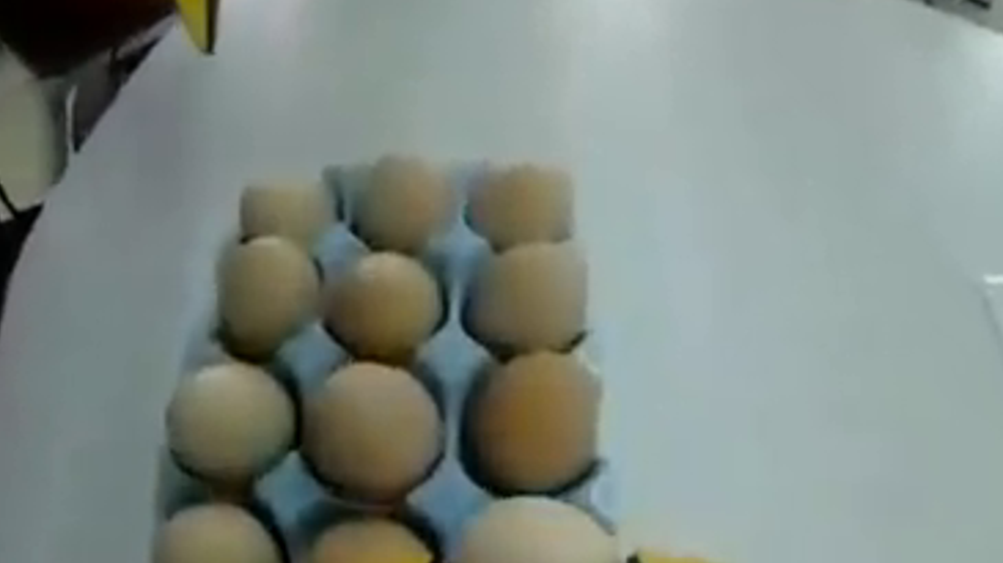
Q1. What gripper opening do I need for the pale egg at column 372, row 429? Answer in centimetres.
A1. 3.8cm

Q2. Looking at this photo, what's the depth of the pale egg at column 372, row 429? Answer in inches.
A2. 5.8in

